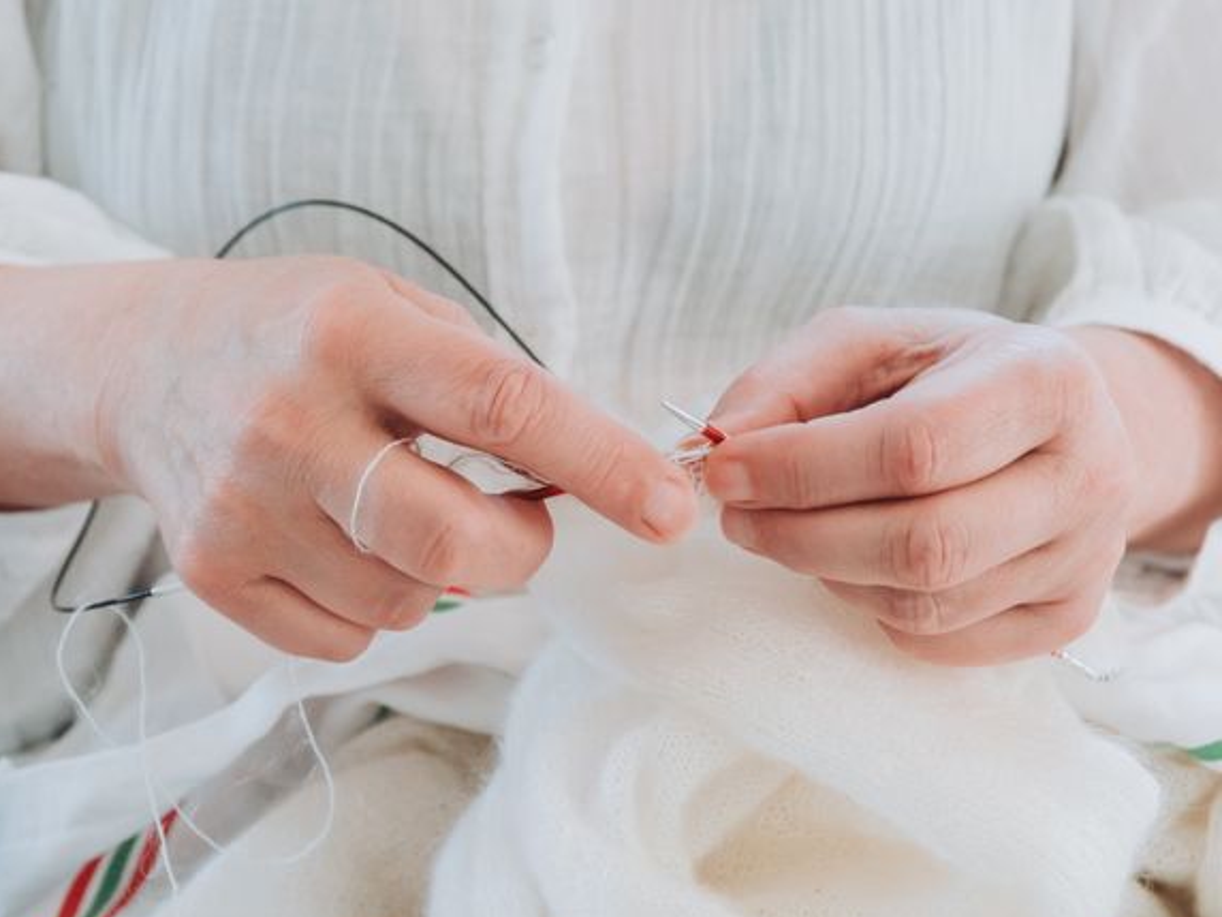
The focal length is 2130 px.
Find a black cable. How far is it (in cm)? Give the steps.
Location: (225, 253)
Edge pixels: (50, 608), (409, 231)
Size in pixels = √((409 − 50)² + (608 − 231)²) = 521 px
True size ≈ 15.0 cm
Distance from the camera = focal length × true size ÷ size in pixels = 2130 × 15.0 ÷ 521 = 61.3 cm
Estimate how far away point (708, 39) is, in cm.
61.8
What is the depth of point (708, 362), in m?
0.654
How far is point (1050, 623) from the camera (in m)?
0.503
